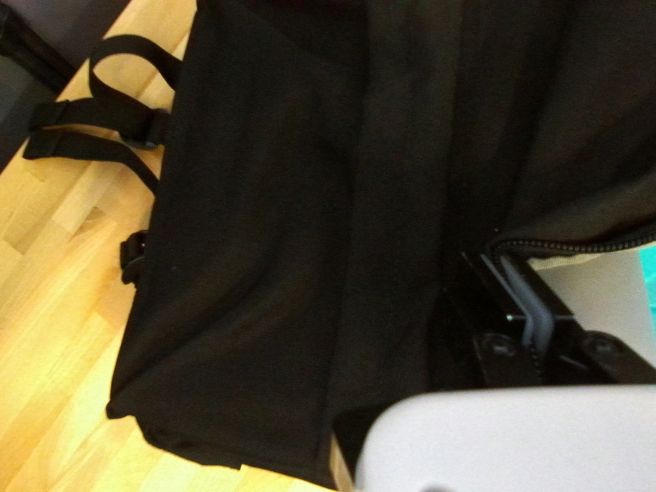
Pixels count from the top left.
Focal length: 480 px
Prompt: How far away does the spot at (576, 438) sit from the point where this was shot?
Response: 7 cm

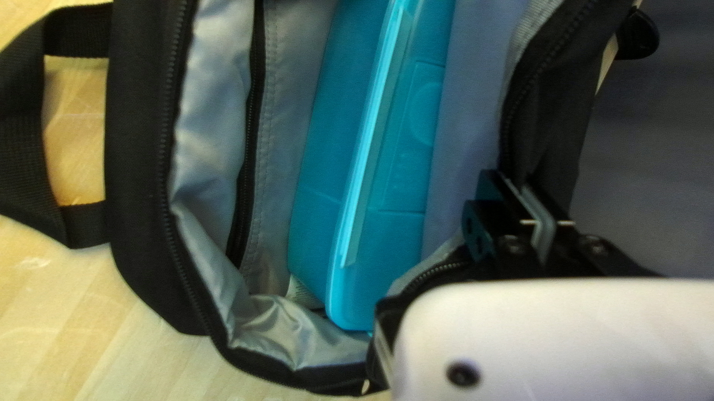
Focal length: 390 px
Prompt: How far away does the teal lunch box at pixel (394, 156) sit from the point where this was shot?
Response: 22 cm

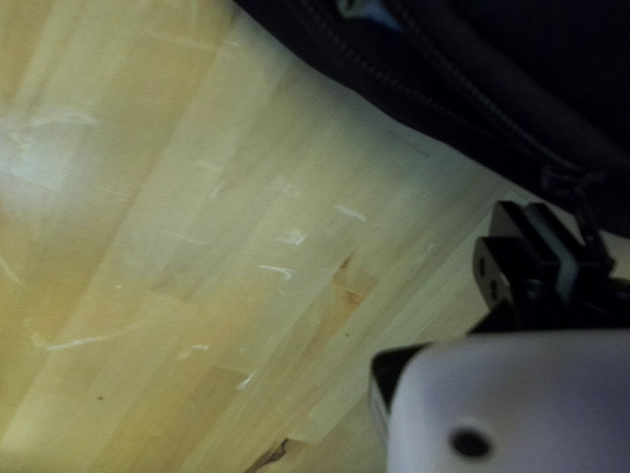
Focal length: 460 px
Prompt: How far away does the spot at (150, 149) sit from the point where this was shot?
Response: 21 cm

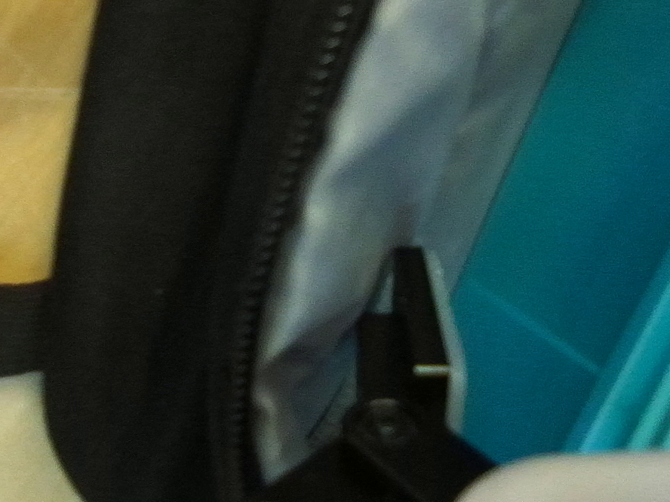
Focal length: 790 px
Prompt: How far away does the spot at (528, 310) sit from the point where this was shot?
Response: 21 cm

